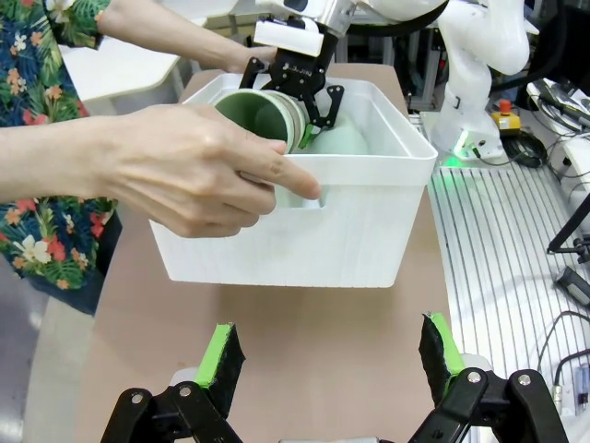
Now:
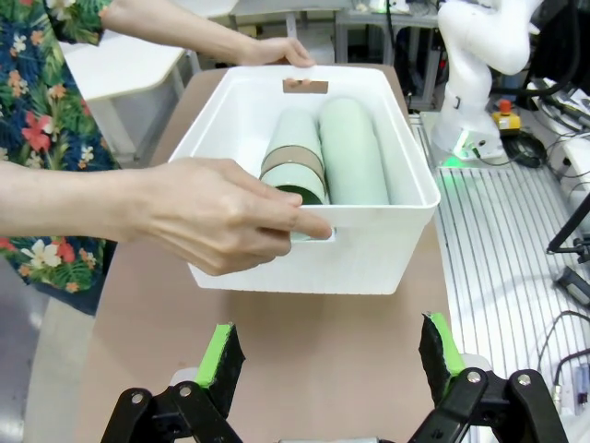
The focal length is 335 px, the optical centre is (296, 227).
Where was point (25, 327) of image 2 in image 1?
[25, 327]
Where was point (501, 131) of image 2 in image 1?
[501, 131]
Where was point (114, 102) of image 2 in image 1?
[114, 102]
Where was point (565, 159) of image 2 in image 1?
[565, 159]
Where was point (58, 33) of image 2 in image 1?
[57, 36]
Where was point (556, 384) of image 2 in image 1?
[556, 384]
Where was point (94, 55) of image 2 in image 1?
[94, 55]
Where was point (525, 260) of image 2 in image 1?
[526, 260]
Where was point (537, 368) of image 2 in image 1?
[538, 368]
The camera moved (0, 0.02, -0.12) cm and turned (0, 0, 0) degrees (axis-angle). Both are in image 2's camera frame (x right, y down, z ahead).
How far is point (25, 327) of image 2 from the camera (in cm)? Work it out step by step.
Match in image 1: (25, 327)
Lens distortion: too large to triangulate
Estimated depth ≈ 146.6 cm
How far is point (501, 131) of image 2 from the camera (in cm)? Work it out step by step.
Match in image 1: (501, 131)
Lens distortion: too large to triangulate
Estimated depth ≈ 85.7 cm
